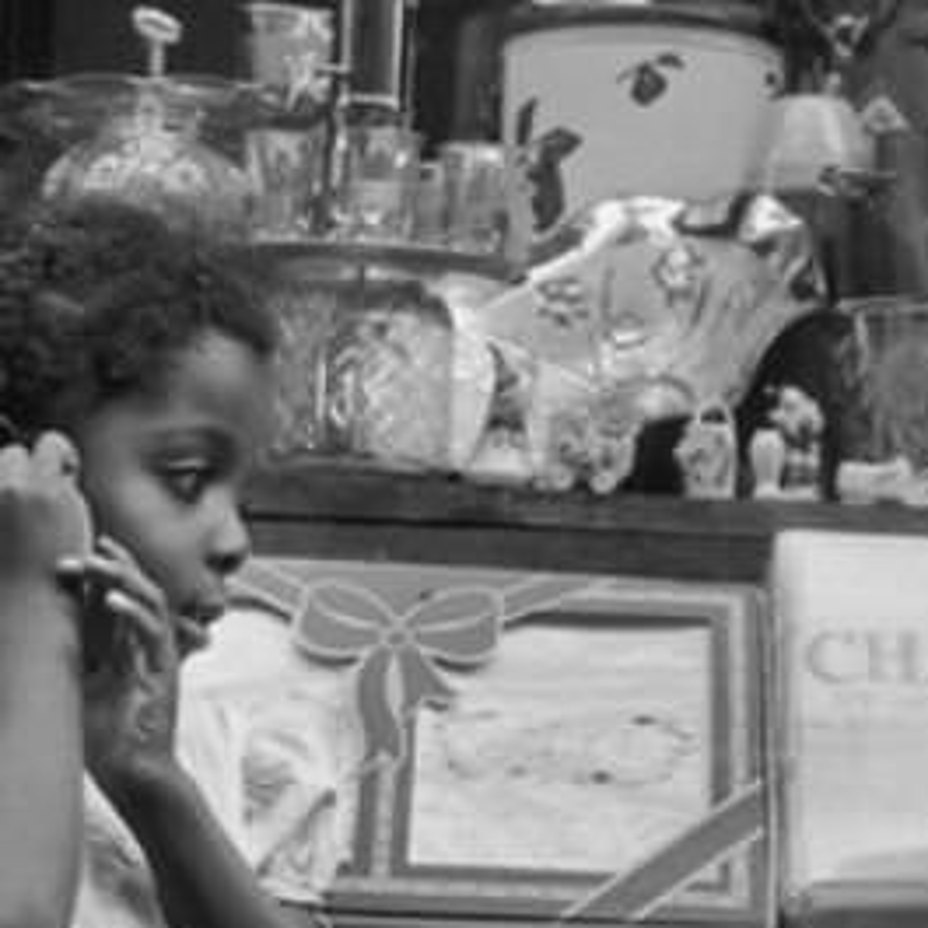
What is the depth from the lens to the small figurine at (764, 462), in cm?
301.6
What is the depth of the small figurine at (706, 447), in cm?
298.8
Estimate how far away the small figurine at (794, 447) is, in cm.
309.2
